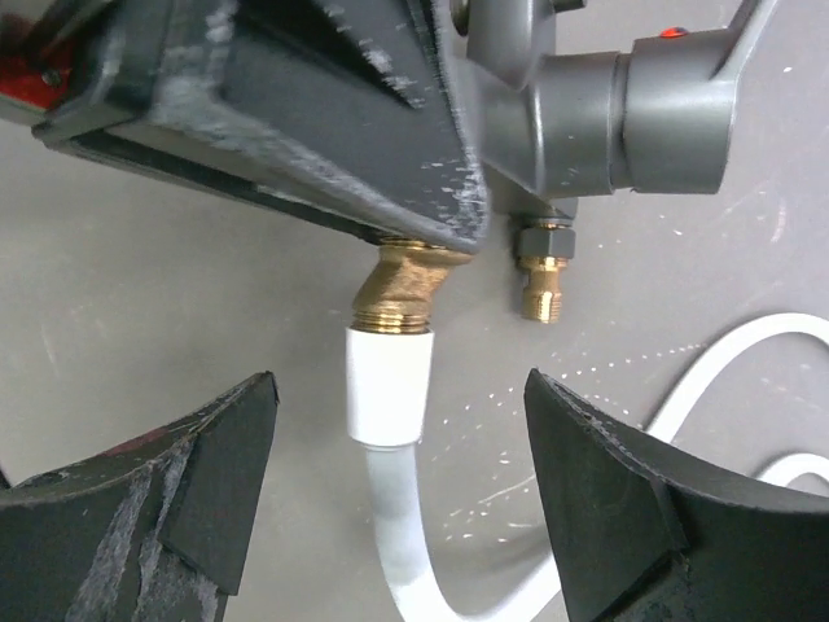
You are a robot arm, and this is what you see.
Query: Please say distance from gripper finger tip until the white hose at column 393, row 467.
Result: approx. 29 mm
Query: Is 48 mm more than the distance from the fingertips to the tap fitting at column 393, row 303? Return a boolean.
Result: true
